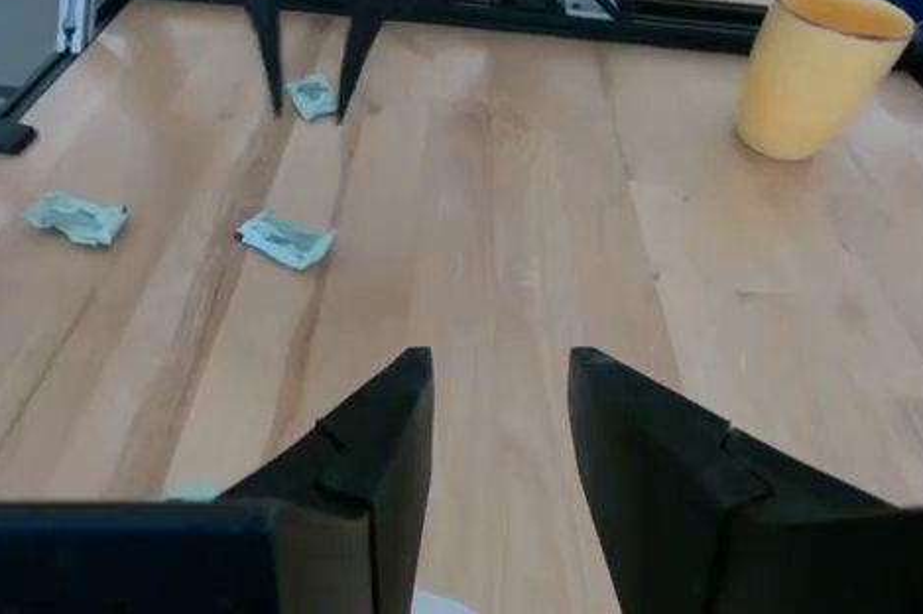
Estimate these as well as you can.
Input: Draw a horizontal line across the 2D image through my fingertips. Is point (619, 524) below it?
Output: yes
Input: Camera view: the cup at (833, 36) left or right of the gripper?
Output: right
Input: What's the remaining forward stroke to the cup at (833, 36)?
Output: roughly 32.6 centimeters
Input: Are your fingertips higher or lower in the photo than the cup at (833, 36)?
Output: lower
